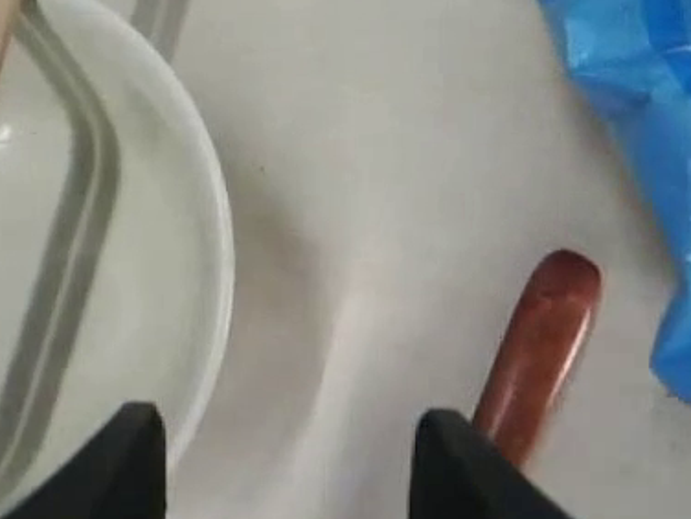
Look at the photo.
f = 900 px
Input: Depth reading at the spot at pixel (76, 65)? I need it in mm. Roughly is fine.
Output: 191 millimetres
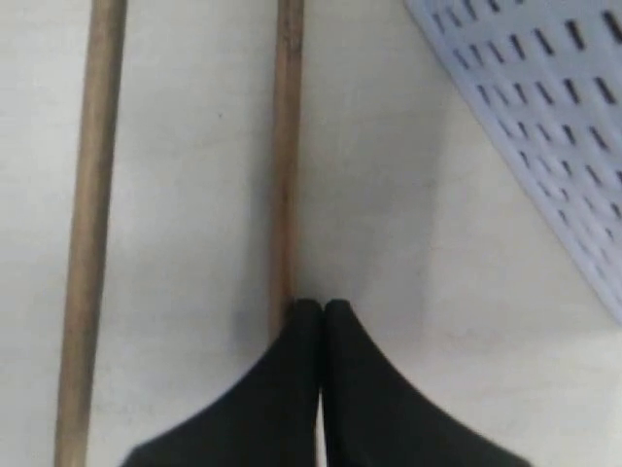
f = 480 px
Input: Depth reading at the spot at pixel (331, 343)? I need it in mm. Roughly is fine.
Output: 94 millimetres
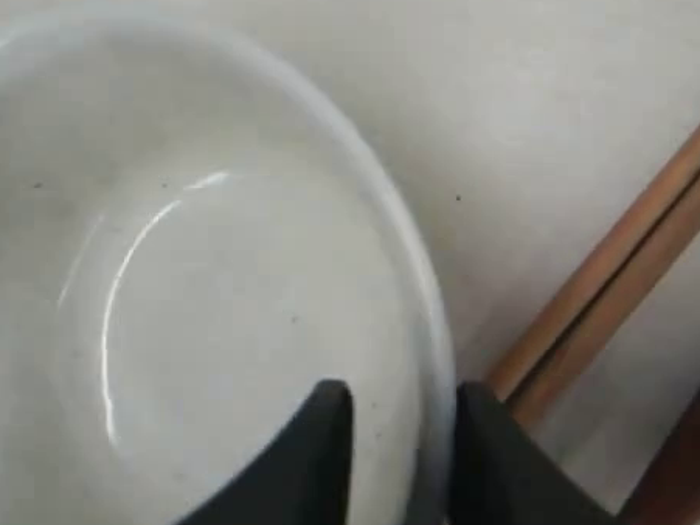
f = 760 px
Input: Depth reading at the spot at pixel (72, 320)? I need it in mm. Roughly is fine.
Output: 176 millimetres
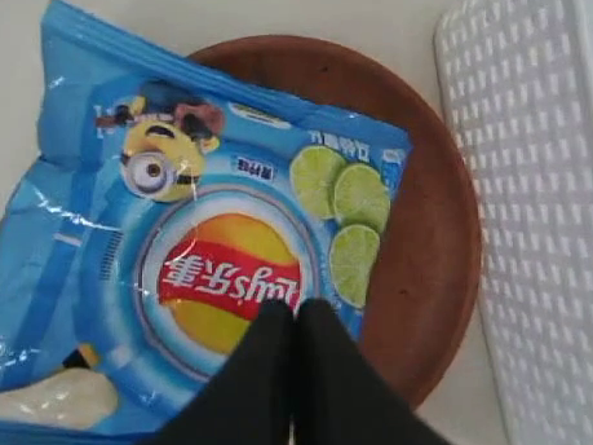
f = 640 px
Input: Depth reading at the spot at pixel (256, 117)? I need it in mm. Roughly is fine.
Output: 195 millimetres
